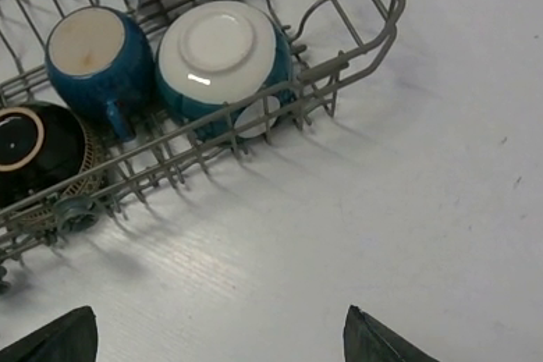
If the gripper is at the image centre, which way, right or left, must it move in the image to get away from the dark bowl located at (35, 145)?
right
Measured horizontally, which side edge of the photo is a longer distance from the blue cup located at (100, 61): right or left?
right
